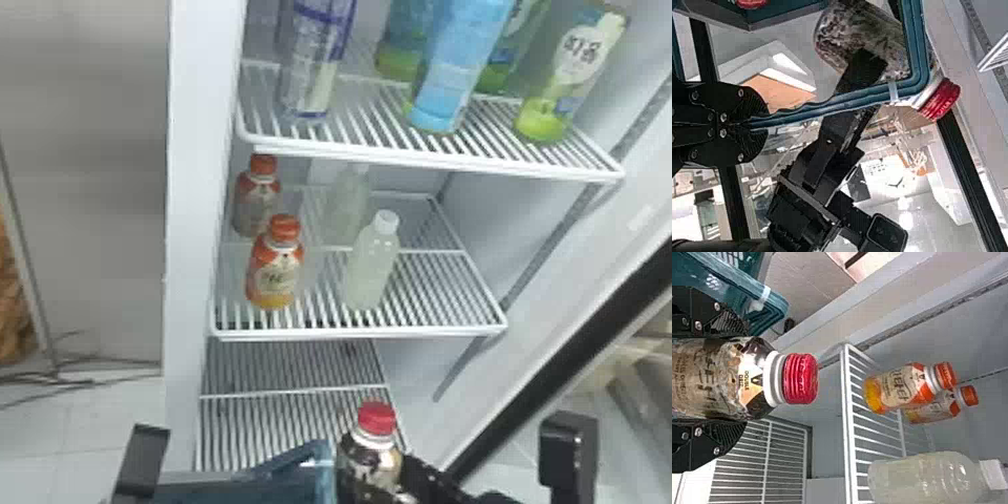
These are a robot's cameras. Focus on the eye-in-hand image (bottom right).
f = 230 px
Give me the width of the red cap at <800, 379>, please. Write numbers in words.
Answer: twenty-seven millimetres
